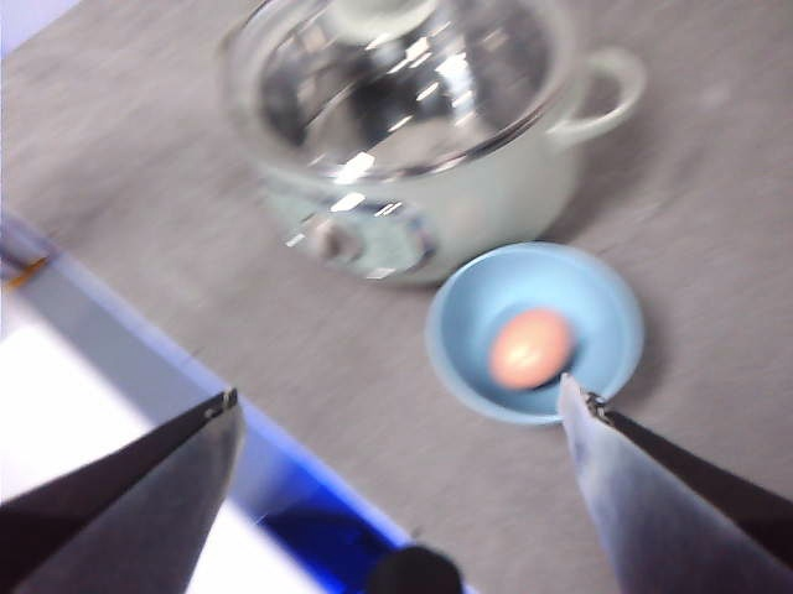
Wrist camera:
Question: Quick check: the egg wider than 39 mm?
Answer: yes

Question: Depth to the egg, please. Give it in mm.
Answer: about 350 mm

